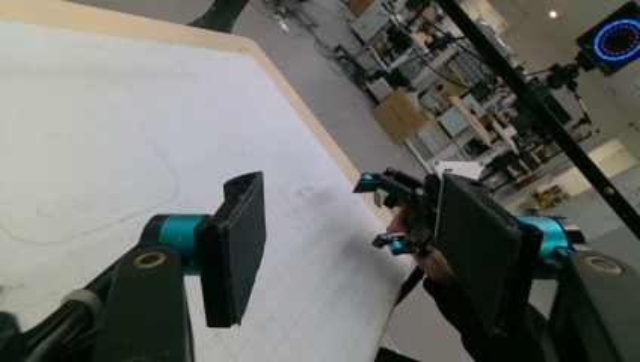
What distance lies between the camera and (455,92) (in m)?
3.963

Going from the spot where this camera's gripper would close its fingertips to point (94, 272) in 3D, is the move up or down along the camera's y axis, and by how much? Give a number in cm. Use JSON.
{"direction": "down", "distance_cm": 6.0}

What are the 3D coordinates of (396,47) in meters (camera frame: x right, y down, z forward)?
(0.934, -1.642, 4.008)

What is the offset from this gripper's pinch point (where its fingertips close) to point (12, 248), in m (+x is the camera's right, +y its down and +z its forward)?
(-0.214, 0.037, 0.103)

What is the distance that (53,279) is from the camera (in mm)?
222

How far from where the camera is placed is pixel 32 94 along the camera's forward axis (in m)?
0.287

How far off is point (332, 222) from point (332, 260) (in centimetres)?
7.1

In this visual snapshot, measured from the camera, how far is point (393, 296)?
1.645 ft

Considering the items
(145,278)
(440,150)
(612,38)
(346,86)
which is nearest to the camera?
(145,278)

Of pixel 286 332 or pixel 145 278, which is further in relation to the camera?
pixel 286 332

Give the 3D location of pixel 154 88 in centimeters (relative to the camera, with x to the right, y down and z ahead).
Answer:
(-20.2, -11.4, 39.9)

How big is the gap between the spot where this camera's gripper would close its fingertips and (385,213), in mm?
559

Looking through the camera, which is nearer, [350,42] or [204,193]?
[204,193]

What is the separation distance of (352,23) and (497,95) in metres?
2.070

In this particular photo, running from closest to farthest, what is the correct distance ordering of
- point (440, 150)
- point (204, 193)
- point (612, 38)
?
point (204, 193), point (612, 38), point (440, 150)

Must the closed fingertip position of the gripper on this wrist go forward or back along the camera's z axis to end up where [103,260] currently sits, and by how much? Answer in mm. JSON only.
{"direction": "forward", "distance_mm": 136}

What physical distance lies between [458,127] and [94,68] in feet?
12.465

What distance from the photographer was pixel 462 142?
3.645m

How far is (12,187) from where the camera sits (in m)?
0.236

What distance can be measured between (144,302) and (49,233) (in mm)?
245

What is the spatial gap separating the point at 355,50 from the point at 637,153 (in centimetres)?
341.0

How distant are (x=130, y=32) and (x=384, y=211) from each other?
51.0 centimetres

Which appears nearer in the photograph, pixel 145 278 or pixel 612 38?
pixel 145 278

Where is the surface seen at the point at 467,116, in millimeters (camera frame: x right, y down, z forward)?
(1506, -659, 3345)

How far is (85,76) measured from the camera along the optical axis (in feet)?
1.104

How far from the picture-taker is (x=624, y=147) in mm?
3669

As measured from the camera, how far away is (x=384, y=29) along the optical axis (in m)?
4.070
